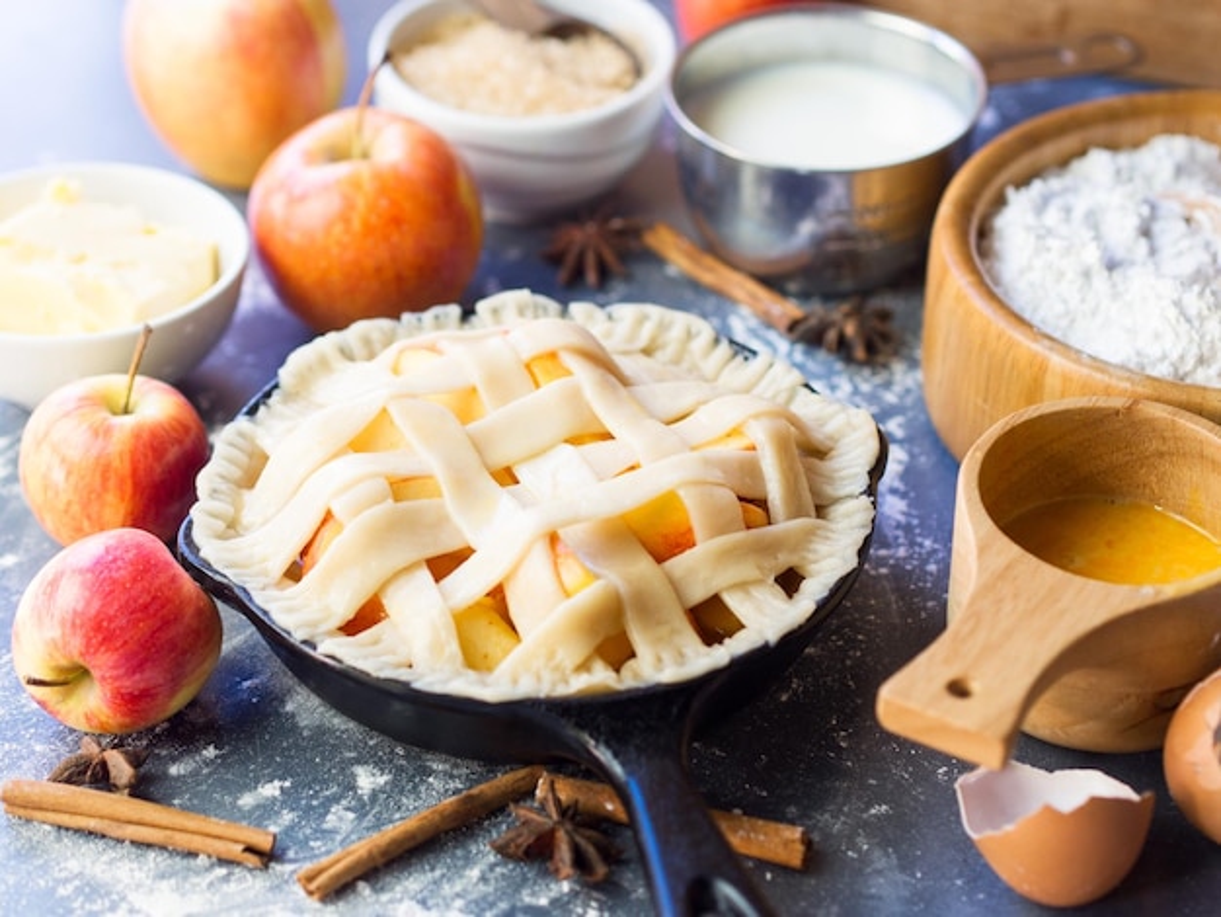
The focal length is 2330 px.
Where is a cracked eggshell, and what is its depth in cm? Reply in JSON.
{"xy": [1054, 830], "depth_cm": 52.8}
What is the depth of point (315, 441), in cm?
58.9
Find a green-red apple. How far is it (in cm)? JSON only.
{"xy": [365, 219], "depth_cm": 70.2}
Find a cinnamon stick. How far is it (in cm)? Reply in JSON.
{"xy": [728, 822], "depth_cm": 56.4}
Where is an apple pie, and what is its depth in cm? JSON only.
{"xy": [537, 496], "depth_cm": 57.8}
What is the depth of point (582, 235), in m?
0.774
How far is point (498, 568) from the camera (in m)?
0.559
